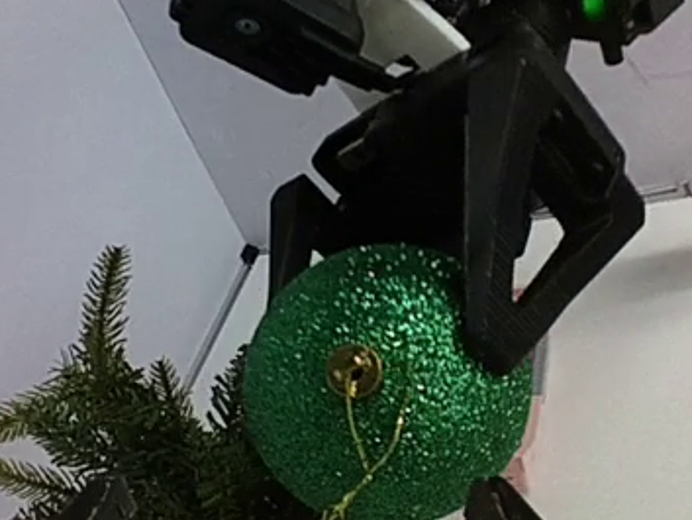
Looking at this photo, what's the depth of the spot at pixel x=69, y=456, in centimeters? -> approx. 27.3 cm
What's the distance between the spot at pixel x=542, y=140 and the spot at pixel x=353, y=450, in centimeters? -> approx. 9.2 cm
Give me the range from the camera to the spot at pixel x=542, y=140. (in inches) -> approx. 6.7 in
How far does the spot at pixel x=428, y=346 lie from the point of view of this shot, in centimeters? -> approx. 14.5 cm
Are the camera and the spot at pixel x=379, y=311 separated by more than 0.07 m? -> yes
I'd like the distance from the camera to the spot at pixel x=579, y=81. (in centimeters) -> approx. 78.6 cm
